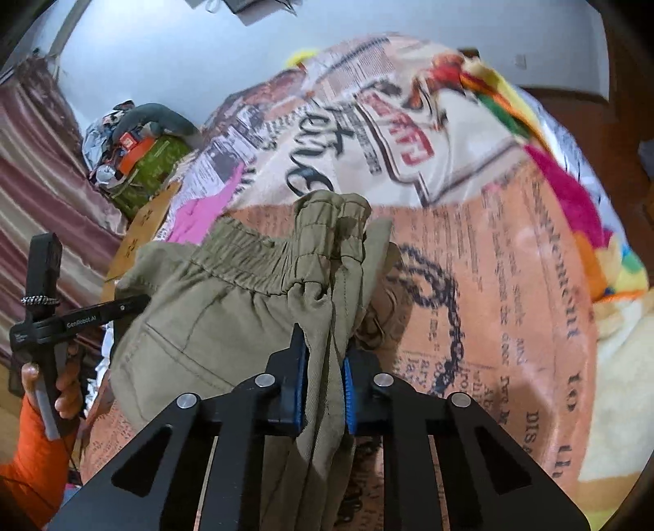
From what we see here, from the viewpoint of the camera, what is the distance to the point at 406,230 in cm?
22.9

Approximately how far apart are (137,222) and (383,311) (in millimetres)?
1001

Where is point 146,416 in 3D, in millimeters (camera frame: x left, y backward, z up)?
(122, -126, -102)

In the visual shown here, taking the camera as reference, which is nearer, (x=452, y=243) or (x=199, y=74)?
(x=452, y=243)

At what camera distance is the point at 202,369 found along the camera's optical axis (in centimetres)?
14.7

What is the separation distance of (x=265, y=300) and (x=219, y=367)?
0.056 m

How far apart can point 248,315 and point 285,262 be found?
46 millimetres

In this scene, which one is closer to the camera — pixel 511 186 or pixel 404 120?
pixel 511 186

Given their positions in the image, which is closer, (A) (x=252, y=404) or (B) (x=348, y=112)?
(A) (x=252, y=404)

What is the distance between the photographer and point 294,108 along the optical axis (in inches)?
19.65

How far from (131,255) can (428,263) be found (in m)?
0.841

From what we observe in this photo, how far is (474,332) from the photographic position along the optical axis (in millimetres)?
146

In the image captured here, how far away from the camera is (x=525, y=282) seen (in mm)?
139

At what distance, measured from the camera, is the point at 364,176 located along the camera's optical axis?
25.7 centimetres

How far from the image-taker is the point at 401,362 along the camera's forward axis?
0.139 meters

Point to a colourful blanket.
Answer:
[572, 196]

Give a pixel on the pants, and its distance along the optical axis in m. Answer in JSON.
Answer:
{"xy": [196, 327], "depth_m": 0.166}

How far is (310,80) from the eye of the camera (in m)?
0.488

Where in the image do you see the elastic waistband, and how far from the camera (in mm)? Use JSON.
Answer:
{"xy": [262, 262], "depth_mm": 190}

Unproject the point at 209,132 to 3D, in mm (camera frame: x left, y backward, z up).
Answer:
(336, -631, 427)
